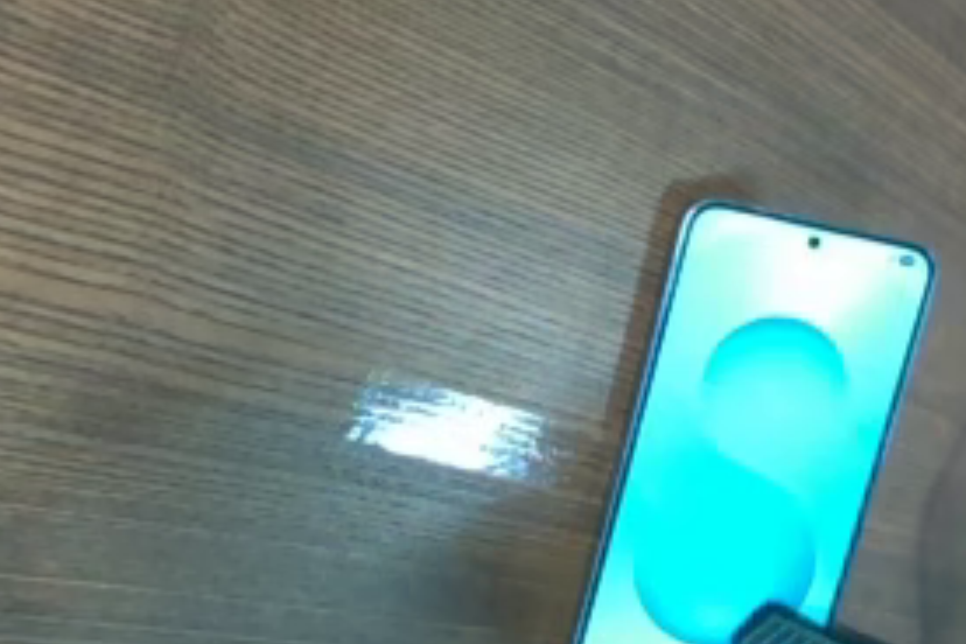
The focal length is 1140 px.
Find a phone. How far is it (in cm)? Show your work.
Position in the image: (796, 302)
Opposite edges: (627, 447), (861, 507)
Size in pixels = sqrt((861 - 627)^2 + (507 - 447)^2) = 242 px
Physical size: about 6.9 cm
Distance = focal length * physical size / size in pixels = 1140 * 6.9 / 242 = 32.5 cm
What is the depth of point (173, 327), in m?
0.237
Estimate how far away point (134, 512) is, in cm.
24.2
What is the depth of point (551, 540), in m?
0.309
